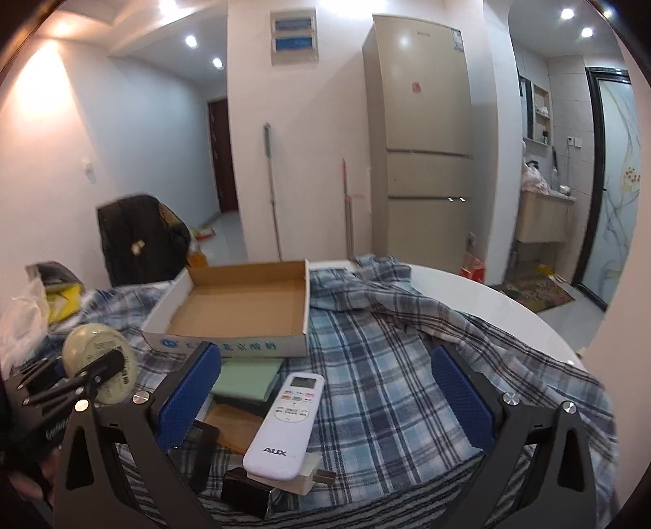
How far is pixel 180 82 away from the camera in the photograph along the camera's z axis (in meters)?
2.33

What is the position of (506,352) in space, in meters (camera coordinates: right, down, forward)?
(0.209, 0.092, 0.221)

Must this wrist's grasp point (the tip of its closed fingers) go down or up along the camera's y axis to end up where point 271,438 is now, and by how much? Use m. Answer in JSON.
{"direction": "down", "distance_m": 0.087}

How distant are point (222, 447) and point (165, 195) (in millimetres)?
3118

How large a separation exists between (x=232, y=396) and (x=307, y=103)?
5.548 ft

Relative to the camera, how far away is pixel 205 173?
3.56 m

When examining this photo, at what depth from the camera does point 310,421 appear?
17.8 cm

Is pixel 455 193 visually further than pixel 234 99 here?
No

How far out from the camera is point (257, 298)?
0.41 m

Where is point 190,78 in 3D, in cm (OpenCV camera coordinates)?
(-202.8, -291.3, 250.8)

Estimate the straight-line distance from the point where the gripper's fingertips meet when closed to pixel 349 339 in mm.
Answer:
201

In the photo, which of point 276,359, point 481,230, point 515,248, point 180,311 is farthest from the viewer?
point 515,248

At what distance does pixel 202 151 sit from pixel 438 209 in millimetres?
3736

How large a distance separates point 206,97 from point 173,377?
189.83 inches

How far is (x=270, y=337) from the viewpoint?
0.901 ft

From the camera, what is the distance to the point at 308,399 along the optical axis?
0.678 ft

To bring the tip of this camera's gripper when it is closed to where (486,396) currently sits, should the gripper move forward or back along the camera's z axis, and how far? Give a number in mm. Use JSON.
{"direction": "back", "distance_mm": 66}

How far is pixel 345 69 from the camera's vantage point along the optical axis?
4.133 ft

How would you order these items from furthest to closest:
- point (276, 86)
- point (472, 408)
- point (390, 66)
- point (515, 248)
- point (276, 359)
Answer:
point (515, 248), point (276, 86), point (390, 66), point (276, 359), point (472, 408)

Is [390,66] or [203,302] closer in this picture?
[203,302]

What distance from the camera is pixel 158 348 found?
0.941ft

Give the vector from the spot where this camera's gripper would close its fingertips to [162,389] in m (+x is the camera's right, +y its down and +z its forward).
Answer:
(-0.058, 0.005, -0.062)

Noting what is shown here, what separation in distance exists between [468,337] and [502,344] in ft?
0.24

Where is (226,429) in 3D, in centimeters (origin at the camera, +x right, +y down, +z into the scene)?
(-9.1, 14.6, 18.5)

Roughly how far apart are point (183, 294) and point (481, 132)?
1793 millimetres

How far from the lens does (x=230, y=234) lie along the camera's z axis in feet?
10.22
